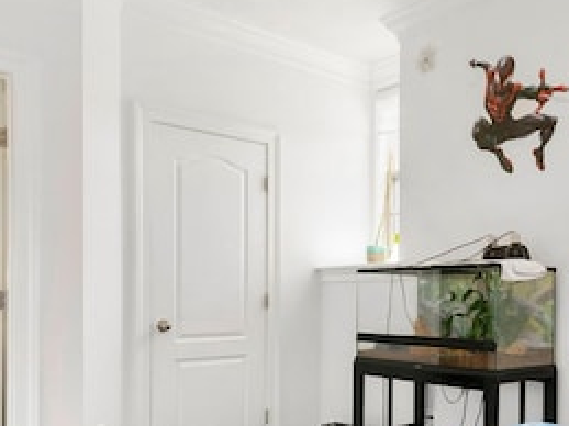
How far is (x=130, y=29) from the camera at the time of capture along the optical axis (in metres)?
3.91

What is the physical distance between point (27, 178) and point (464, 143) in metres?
2.04

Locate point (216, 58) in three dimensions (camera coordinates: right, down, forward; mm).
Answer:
(-350, -882, 4192)

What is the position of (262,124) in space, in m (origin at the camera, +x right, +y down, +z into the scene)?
(-0.10, -0.53, 4.31)

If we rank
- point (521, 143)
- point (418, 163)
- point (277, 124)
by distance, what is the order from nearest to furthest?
point (521, 143) < point (418, 163) < point (277, 124)

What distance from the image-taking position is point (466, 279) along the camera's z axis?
9.71ft

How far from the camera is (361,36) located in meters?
4.27

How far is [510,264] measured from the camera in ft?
8.99

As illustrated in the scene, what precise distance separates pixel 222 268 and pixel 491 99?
1837mm

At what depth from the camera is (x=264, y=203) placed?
14.0 ft

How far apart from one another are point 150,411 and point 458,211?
200 cm

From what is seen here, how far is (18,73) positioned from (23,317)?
3.43 feet

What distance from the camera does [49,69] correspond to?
332 cm

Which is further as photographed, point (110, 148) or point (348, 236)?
point (348, 236)

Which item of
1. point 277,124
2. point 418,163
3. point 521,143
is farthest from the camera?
point 277,124

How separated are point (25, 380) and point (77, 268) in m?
0.53

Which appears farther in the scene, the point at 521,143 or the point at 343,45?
the point at 343,45

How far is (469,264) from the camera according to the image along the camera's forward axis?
284cm

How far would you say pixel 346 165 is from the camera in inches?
182

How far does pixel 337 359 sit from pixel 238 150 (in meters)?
1.44

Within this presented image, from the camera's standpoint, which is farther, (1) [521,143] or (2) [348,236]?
(2) [348,236]

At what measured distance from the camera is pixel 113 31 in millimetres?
3730

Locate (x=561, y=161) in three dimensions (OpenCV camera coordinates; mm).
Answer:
(1290, -250, 2952)
